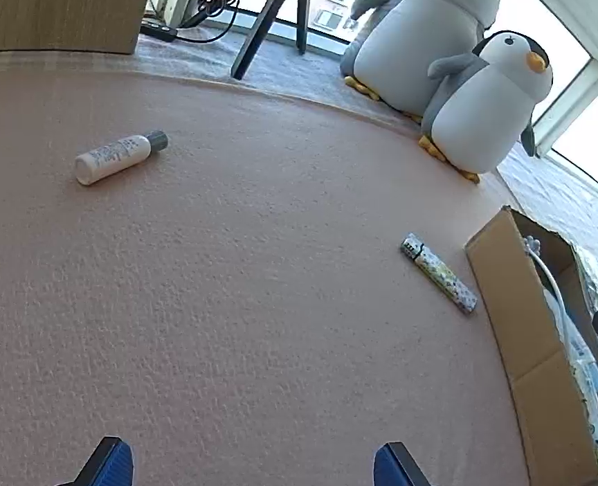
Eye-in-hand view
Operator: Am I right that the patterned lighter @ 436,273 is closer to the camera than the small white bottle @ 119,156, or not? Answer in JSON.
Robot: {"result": false}
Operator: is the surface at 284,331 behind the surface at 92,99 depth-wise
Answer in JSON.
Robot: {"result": false}
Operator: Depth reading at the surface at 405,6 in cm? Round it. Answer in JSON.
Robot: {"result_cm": 50}
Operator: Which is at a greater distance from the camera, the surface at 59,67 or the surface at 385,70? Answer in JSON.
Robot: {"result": "surface at 385,70"}
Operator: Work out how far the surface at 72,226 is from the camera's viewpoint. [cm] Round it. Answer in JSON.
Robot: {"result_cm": 22}
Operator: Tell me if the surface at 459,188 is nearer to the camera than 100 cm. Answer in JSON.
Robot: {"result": true}
